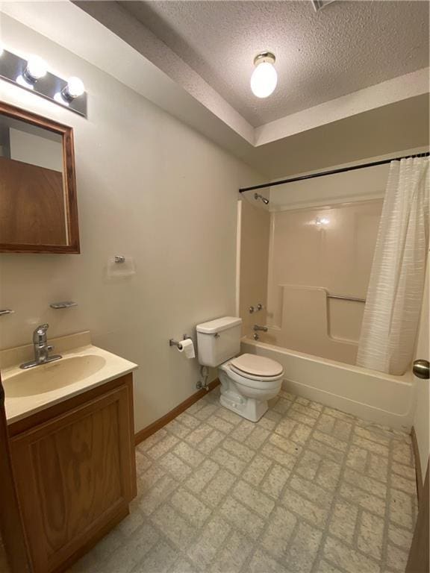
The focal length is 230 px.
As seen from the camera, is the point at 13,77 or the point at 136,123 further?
the point at 136,123

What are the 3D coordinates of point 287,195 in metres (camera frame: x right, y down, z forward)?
(0.89, -1.12, 2.86)

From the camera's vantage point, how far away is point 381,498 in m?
1.25

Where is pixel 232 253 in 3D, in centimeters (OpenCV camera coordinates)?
(18, -34, 238)

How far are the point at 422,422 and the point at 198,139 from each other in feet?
8.22

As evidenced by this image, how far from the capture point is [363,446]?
1.58 meters

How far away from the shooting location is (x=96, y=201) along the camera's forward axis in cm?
130

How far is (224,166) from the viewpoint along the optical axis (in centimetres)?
215

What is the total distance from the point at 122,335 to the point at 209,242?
106 cm

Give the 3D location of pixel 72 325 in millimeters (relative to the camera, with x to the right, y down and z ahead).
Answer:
(-767, 210, 1246)

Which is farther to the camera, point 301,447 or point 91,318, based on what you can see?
point 301,447

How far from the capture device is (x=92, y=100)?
125cm

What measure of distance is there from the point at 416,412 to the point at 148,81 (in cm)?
276

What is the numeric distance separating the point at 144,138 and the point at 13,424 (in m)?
1.60

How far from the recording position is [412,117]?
65.7 inches

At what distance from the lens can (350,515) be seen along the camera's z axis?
116 cm

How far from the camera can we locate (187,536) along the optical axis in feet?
3.54

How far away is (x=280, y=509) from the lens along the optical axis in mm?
1193

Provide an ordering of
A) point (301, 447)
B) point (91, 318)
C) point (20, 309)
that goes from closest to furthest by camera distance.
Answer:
point (20, 309) < point (91, 318) < point (301, 447)

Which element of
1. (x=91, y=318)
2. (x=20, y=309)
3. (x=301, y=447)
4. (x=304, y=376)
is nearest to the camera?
(x=20, y=309)

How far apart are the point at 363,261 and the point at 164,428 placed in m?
2.45

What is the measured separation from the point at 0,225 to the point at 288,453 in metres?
2.01

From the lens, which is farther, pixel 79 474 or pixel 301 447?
pixel 301 447
